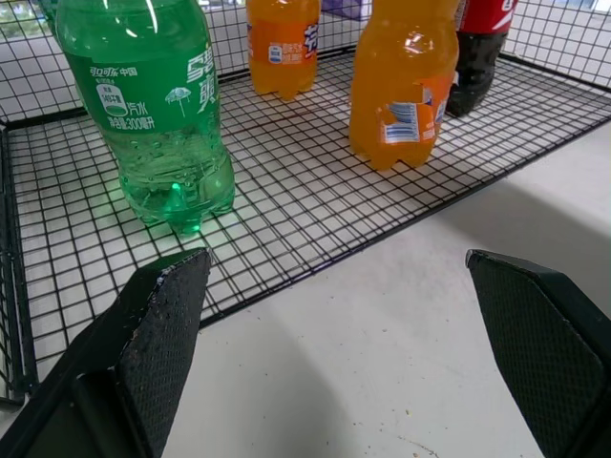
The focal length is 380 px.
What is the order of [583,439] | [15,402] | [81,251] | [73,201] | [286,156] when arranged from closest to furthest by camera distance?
[583,439], [15,402], [81,251], [73,201], [286,156]

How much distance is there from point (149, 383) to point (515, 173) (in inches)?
10.82

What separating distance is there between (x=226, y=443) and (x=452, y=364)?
96 mm

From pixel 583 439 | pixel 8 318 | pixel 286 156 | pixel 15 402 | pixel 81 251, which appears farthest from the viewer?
pixel 286 156

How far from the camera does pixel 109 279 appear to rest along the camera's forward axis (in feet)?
0.647

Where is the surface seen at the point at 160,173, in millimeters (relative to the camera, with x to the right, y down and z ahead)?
(-74, -29, 193)

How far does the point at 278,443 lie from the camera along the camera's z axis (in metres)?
0.137

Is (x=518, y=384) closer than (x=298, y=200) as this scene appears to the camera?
Yes

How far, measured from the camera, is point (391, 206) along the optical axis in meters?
0.239

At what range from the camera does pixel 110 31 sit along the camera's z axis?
6.00 inches

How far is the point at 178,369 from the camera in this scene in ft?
0.259

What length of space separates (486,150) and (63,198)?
0.306 m

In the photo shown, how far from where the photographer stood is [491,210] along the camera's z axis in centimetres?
23.5

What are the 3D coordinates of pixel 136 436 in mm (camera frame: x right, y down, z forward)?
(-28, 35, 62)

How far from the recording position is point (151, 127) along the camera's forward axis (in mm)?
174

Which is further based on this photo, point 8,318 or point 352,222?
point 352,222

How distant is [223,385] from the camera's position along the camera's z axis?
0.153 metres

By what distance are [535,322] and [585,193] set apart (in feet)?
0.746

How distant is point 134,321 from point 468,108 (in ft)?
1.086

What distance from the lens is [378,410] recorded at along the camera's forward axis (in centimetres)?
14.6

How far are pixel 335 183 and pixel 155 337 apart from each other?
20.3cm

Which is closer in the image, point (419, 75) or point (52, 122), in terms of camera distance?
point (419, 75)

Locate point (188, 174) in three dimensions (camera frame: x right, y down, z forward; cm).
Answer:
(-6.2, -3.0, 19.9)
